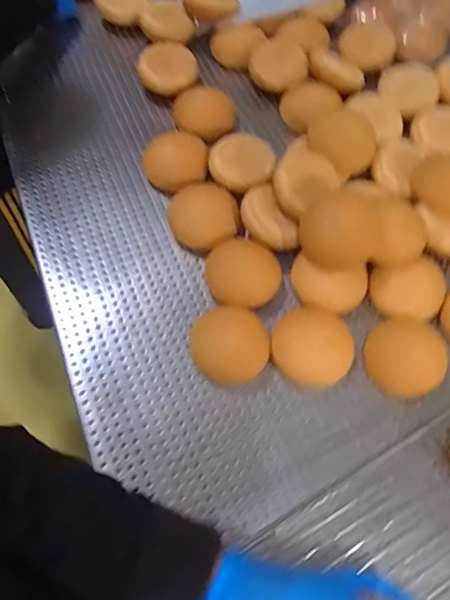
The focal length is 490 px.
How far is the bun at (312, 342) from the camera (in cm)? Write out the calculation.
Endpoints: (270, 347), (355, 347)
Actual size: about 10.9 cm
Size in the image = 355 - 270 = 85 px
Depth = focal length * actual size / size in the image = 490 * 10.9 / 85 = 62.8 cm
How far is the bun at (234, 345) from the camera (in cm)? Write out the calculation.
Endpoints: (188, 344), (270, 344)
Actual size: about 10.5 cm
Size in the image = 270 - 188 = 82 px
Depth = focal length * actual size / size in the image = 490 * 10.5 / 82 = 62.7 cm
